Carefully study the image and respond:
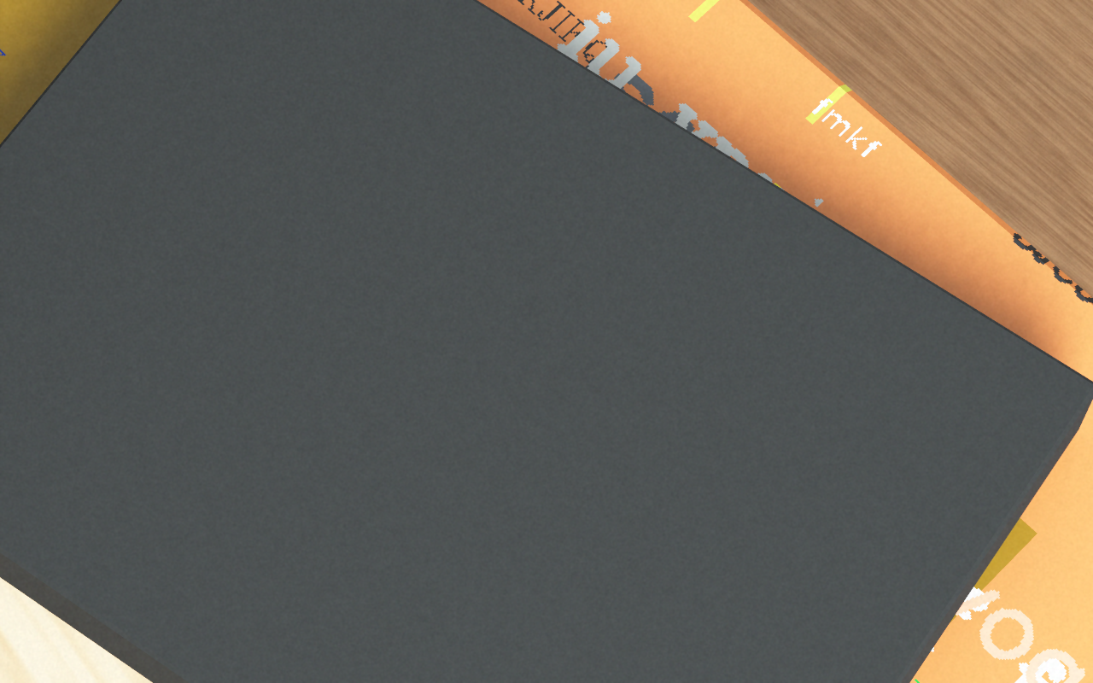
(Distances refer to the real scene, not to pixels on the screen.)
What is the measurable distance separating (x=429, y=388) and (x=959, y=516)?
0.327 ft

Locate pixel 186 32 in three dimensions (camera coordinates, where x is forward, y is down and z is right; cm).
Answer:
(61.2, -5.9, -6.9)

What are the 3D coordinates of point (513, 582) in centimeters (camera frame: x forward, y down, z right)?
(57.2, 4.3, -0.6)

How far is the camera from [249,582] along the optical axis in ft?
1.877

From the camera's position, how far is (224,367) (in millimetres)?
587

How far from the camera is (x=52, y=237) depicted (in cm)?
59.7

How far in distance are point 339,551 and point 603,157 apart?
9.2 centimetres

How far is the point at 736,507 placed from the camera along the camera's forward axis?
577mm

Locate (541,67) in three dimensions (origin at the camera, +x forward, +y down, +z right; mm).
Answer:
(610, -53, -1)

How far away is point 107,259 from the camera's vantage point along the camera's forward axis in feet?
1.952

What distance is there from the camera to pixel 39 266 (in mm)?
595

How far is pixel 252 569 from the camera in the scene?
573mm

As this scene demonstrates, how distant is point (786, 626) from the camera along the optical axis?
22.42 inches

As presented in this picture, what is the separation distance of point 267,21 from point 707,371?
0.362 ft

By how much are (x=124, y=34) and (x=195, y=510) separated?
0.321 feet

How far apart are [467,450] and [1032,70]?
89.6cm

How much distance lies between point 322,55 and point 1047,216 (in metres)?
0.841

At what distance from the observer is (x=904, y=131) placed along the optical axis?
1424 millimetres
